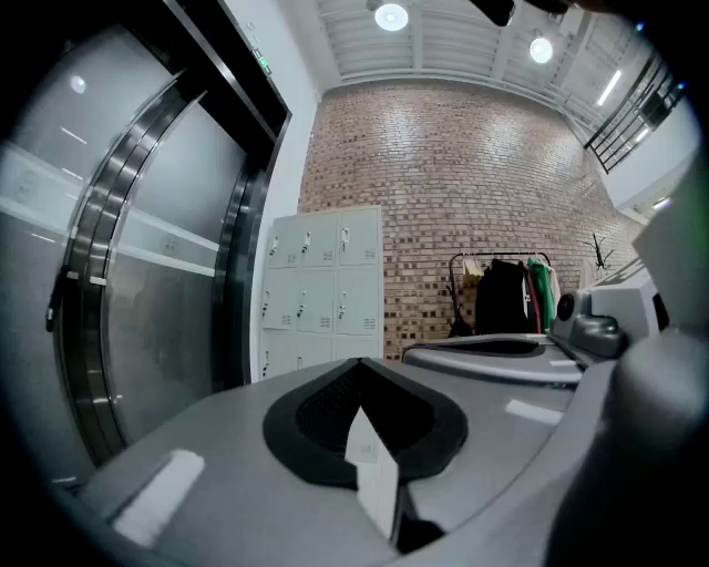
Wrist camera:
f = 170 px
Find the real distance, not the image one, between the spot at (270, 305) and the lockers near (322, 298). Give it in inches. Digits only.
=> 16.5
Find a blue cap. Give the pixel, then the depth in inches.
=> No blue cap in this image.
